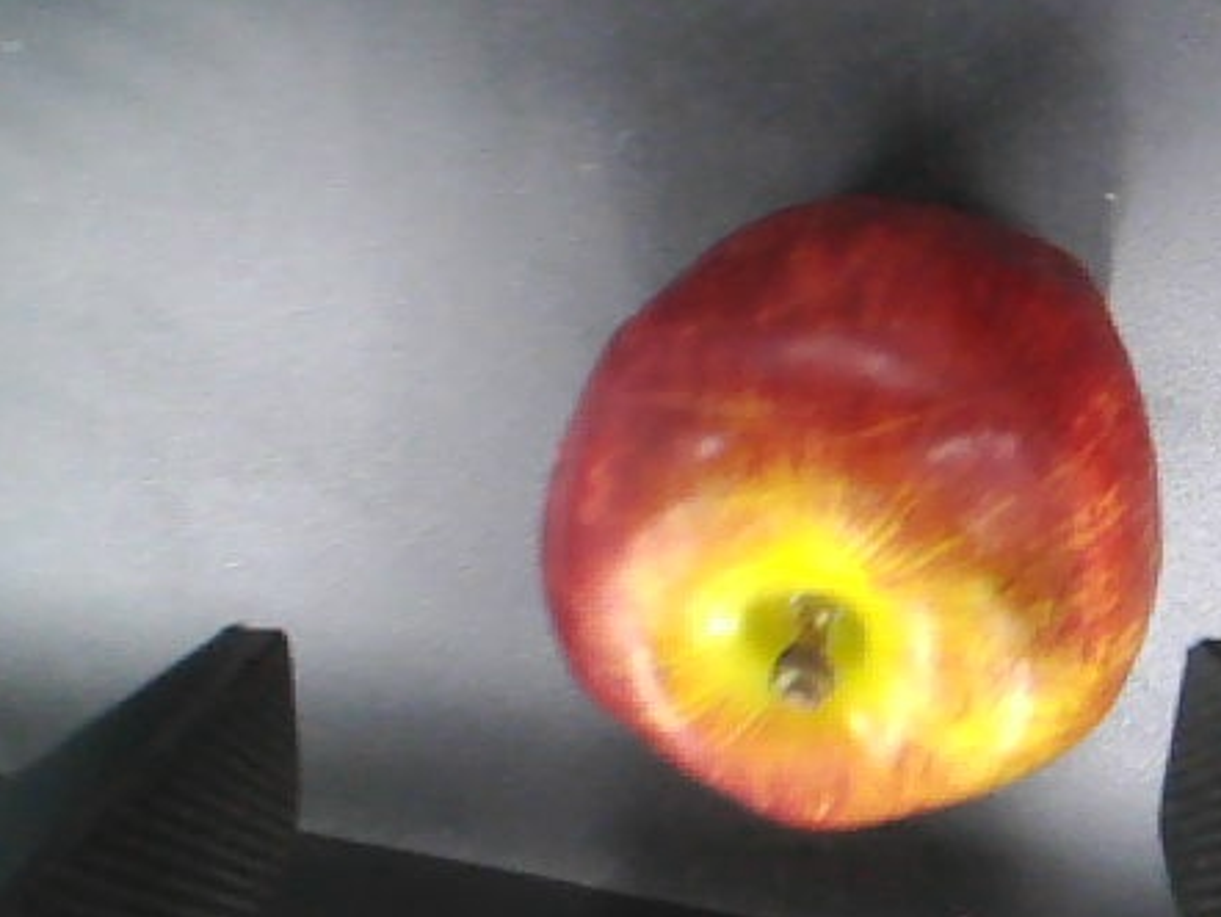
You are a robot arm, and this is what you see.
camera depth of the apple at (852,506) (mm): 137
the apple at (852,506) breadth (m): 0.070
